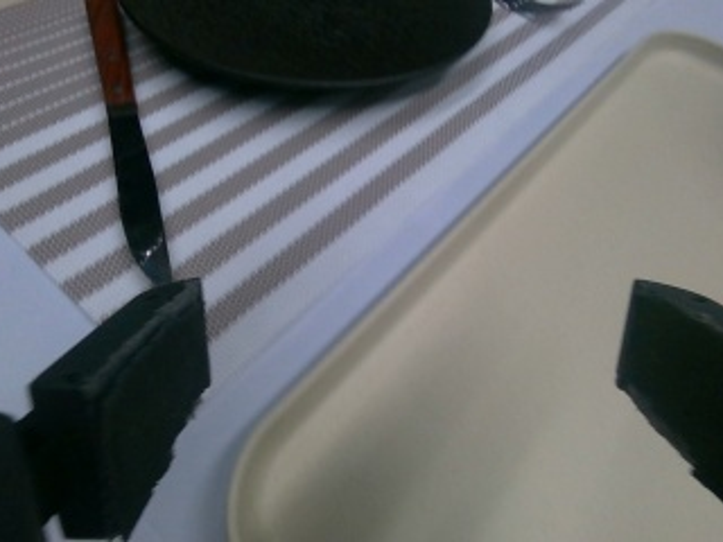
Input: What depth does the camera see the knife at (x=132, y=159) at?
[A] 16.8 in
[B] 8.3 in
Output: [B]
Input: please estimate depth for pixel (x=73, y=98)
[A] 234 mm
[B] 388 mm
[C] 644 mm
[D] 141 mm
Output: [A]
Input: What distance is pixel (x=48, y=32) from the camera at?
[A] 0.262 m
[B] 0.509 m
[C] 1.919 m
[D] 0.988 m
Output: [A]
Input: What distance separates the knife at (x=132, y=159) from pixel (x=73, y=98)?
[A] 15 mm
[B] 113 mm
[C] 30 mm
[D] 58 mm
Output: [D]
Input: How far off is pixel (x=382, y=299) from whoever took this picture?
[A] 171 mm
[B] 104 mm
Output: [A]
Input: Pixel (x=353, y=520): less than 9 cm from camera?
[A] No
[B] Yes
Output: [A]
